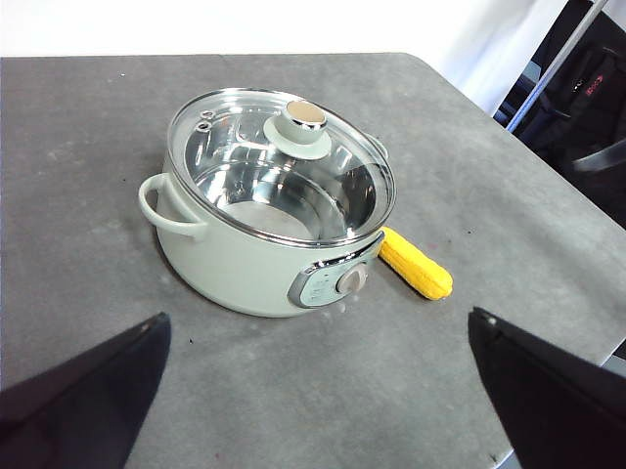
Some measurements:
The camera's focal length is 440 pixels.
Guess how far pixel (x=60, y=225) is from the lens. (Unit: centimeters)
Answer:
48.2 centimeters.
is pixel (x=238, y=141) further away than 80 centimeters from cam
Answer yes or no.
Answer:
No.
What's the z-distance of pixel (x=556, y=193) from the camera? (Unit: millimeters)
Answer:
873 millimeters.
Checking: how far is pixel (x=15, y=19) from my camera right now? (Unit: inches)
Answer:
24.2 inches.
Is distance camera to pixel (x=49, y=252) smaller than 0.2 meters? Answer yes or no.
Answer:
No.
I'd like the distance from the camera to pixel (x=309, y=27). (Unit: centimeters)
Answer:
92.0 centimeters.
